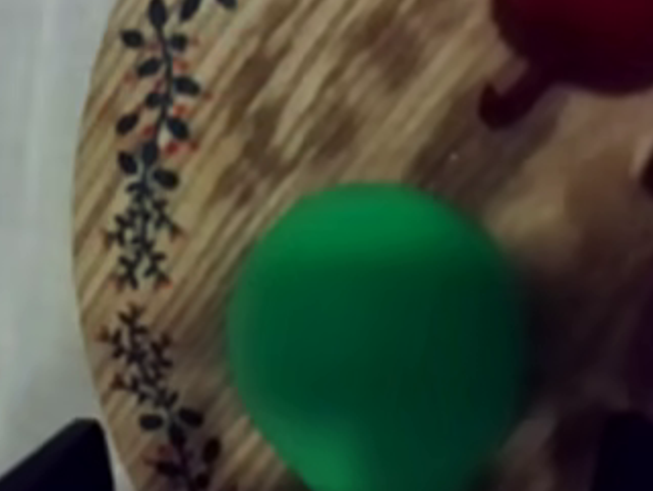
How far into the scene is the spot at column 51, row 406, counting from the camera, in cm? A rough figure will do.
Roughly 25 centimetres.

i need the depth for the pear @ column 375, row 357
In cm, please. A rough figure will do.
The camera is 15 centimetres from the pear @ column 375, row 357.

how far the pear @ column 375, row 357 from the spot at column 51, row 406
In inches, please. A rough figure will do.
The distance is about 6 inches.

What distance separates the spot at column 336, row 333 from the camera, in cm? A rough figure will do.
Looks like 15 centimetres.

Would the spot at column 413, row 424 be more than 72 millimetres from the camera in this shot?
yes

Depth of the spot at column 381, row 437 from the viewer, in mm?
Roughly 157 millimetres from the viewpoint.

